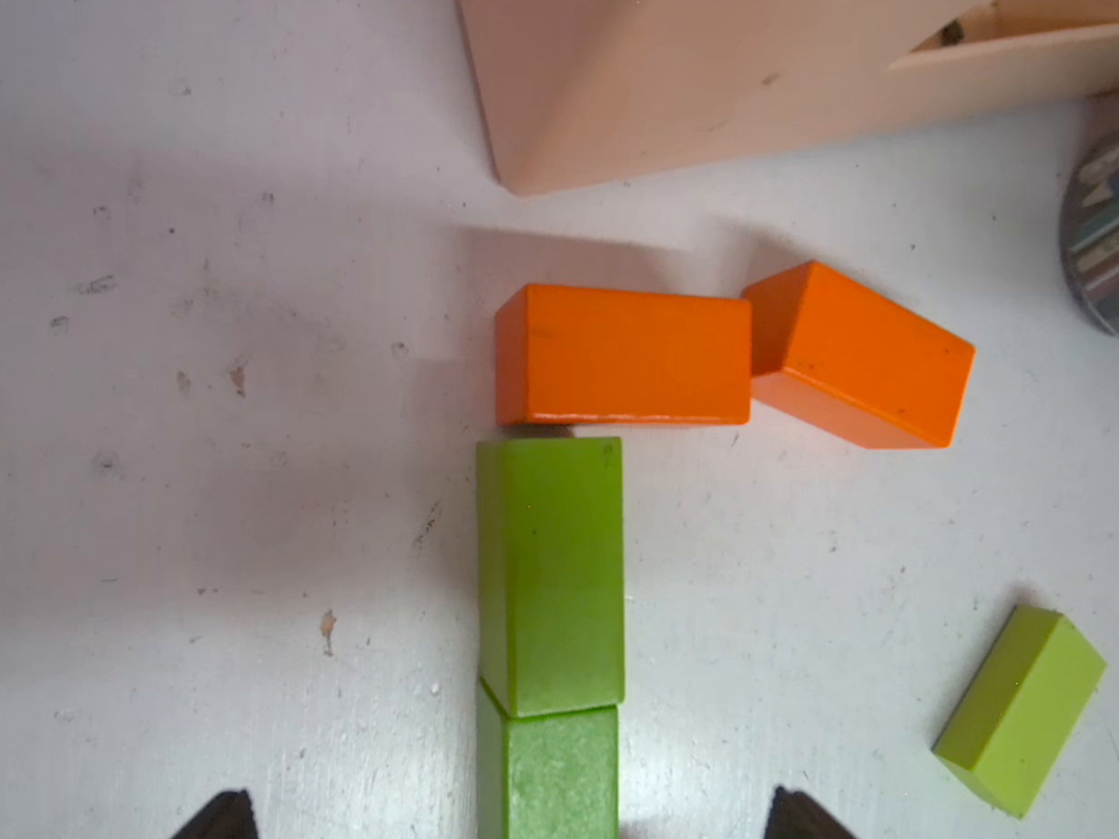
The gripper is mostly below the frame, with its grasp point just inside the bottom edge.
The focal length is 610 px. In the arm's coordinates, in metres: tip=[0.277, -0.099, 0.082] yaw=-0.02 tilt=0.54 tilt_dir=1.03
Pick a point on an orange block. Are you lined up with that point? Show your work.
Orange block: pixel (619, 355)
Going straight down, the gripper lands at: (428, 681)
Error right in the picture ≈ 0.039 m
Error up in the picture ≈ 0.078 m
Picture right, in the arm's axes = (cos(yaw), sin(yaw)) = (cos(-0.02), sin(-0.02)) = (1.000, -0.020)
Picture up, in the arm's axes = (-sin(yaw), cos(yaw)) = (0.020, 1.000)
Move = error right * picture right + error up * picture up = 0.039 * (1.000, -0.020) + 0.078 * (0.020, 1.000) = (0.041, 0.077) m
Goal = tip + move = (0.277, -0.099) + (0.041, 0.077) = (0.318, -0.022) m
Distance to move = sqrt(0.041^2 + 0.077^2) = 0.087 m
Lined up (within 0.02 m)? 0.087 >= 0.02, so no
